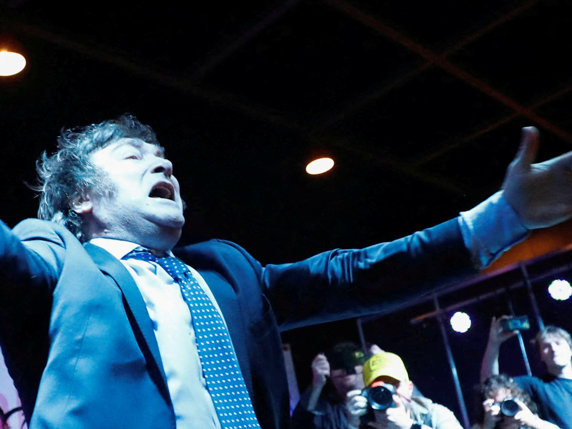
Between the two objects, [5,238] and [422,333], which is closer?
[5,238]

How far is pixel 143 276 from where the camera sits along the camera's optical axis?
1.44m

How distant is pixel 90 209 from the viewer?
1715mm

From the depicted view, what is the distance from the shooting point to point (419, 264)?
1607 millimetres

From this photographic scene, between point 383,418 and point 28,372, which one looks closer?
point 28,372

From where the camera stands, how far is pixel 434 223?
27.6ft

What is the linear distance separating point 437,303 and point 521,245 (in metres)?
1.62

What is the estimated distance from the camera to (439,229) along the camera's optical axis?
164 centimetres

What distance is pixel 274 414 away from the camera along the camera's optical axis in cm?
145

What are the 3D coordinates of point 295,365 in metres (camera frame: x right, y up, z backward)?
(0.10, -1.49, -7.65)

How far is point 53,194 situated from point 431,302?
556cm

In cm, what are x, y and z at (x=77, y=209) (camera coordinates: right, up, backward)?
(-46, 1, -175)

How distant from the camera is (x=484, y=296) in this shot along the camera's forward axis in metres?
6.68

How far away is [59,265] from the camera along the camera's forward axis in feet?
4.37

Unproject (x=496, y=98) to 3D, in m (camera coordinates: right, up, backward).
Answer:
(1.66, 0.92, -5.86)

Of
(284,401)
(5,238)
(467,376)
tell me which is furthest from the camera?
(467,376)

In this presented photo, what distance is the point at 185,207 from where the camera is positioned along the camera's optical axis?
5934 millimetres

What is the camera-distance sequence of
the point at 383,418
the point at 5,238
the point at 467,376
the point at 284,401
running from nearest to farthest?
1. the point at 5,238
2. the point at 284,401
3. the point at 383,418
4. the point at 467,376

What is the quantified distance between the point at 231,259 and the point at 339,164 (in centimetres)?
478

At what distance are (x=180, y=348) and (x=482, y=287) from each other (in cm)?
576

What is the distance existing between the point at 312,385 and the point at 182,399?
4239 millimetres

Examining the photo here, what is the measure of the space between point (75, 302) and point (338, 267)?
2.08 feet
